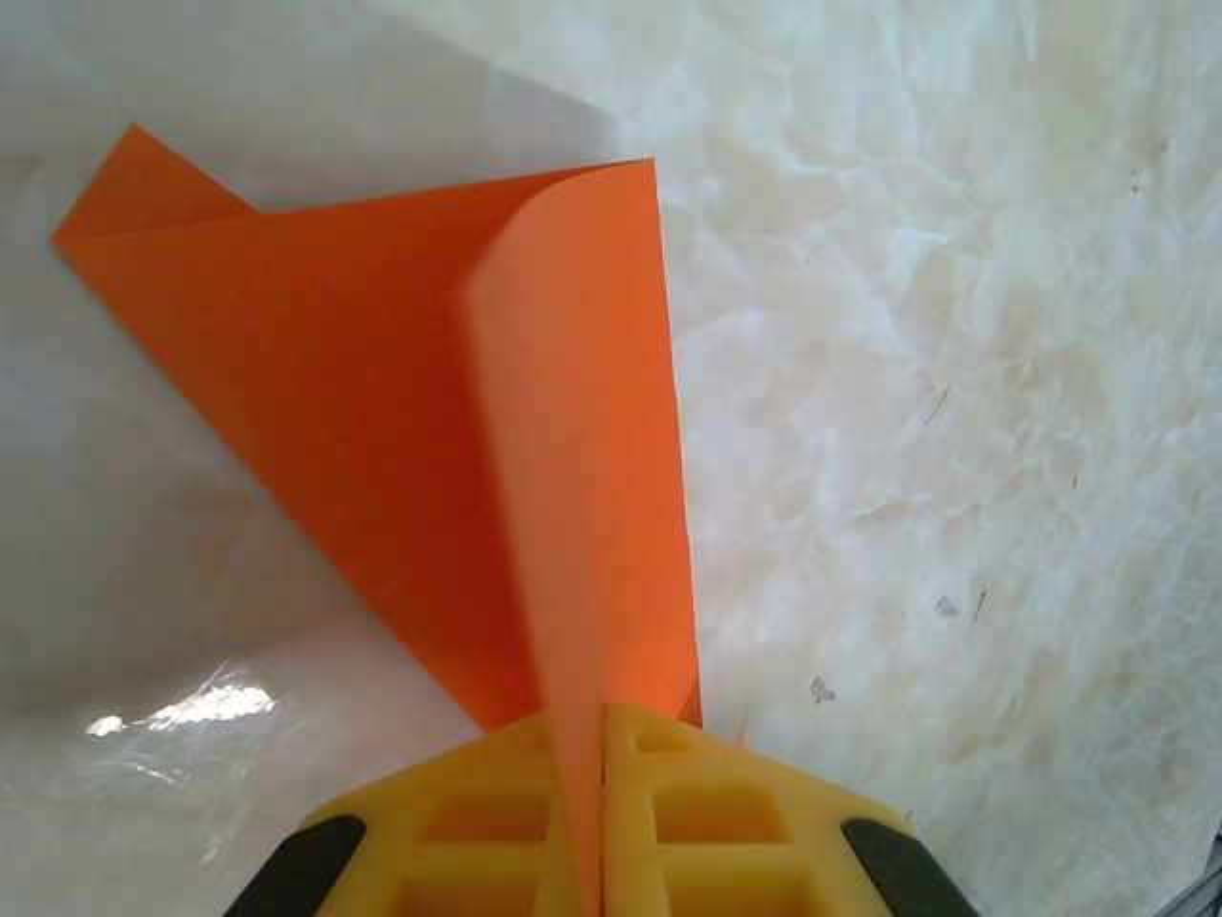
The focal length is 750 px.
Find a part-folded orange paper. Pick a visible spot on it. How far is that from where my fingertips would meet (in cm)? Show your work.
Where the fingertips would meet: pixel (605, 739), depth: about 9.4 cm
Part-folded orange paper: pixel (434, 367), depth: about 9.8 cm
Forward = object depth - fingertip depth = 9.8 - 9.4 = 0.4 cm
Right of the fingertips: about -2.2 cm
Down from the fingertips: about -4.7 cm
Straight-line distance = sqrt(forward^2 + right^2 + down^2) = sqrt(0.4^2 + (-2.2)^2 + (-4.7)^2) = 5.2 cm
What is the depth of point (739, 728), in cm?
17.1
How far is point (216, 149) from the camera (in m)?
0.087
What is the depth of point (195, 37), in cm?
8.4
